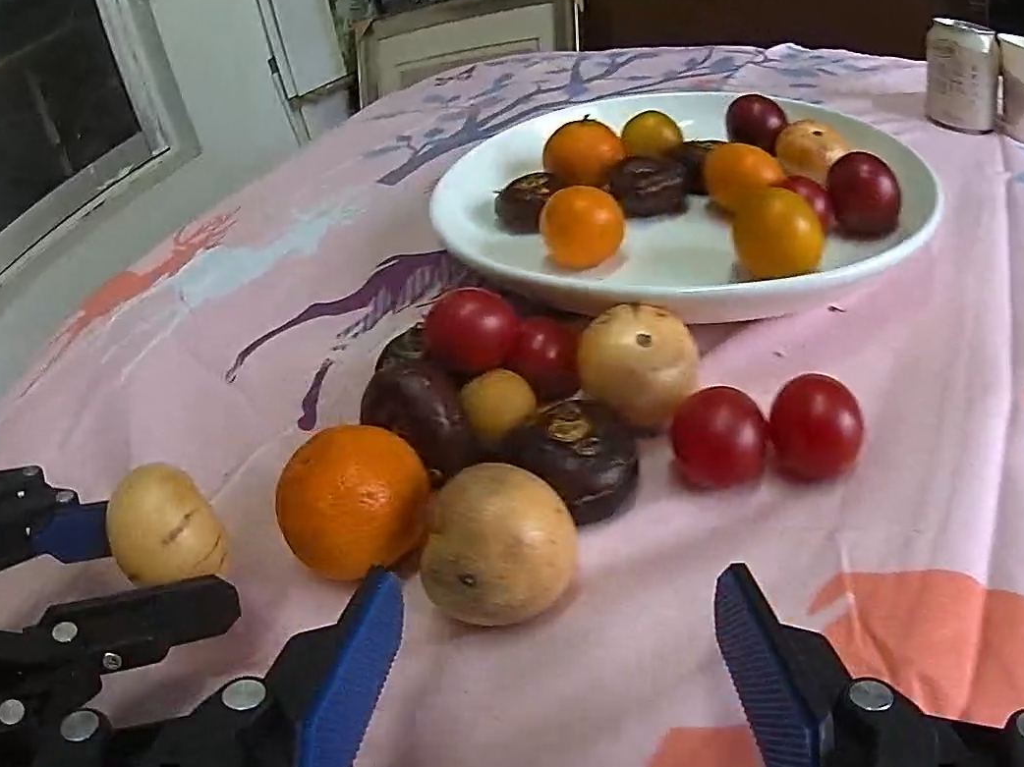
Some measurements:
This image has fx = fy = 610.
What gripper opening do I need for the brownish-yellow round fruit at 499,557? In meters, please. Roughly is fine. Answer in JSON.
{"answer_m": 0.04}
Find the depth of the red tomato at 816,419. In meters, please. Roughly is fine. Answer in JSON.
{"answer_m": 0.16}
Who's farther from the camera here, the brownish-yellow round fruit at 499,557 or the white plate at 680,264? Answer in JSON.
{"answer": "white plate"}
